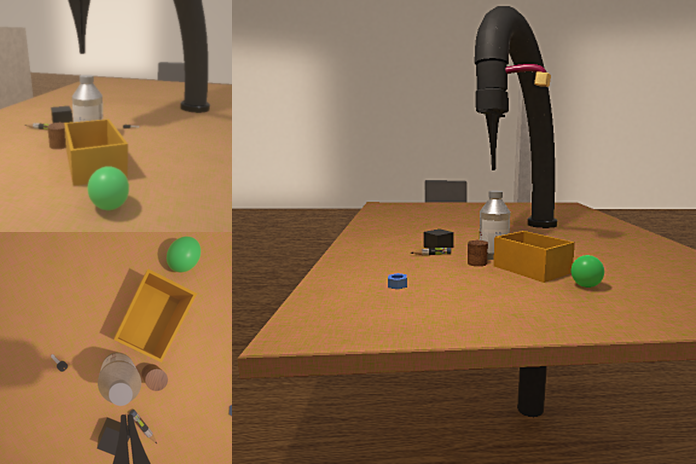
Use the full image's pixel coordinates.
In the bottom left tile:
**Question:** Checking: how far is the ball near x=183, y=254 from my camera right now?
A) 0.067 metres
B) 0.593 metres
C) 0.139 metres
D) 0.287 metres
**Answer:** D

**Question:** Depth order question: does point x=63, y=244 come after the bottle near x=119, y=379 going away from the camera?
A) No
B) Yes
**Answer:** B

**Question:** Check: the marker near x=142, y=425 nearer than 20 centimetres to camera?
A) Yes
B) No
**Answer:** B

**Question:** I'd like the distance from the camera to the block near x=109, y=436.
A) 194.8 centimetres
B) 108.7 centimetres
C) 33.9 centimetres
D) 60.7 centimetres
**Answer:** C

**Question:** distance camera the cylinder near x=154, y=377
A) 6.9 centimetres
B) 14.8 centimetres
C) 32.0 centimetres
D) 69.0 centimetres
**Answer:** C

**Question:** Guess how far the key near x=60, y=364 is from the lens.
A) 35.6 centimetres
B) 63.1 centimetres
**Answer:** A

